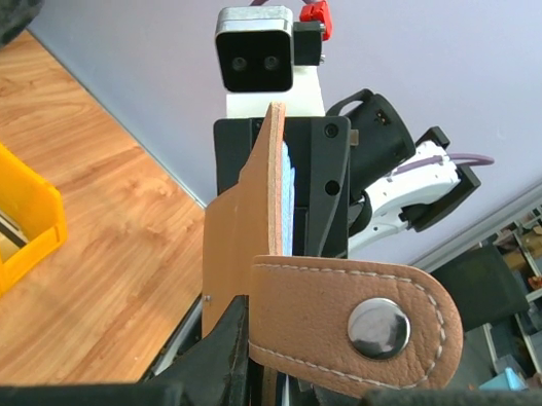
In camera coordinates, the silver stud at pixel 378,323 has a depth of 8.5 centimeters.
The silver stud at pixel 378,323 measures 1.2 centimeters across.
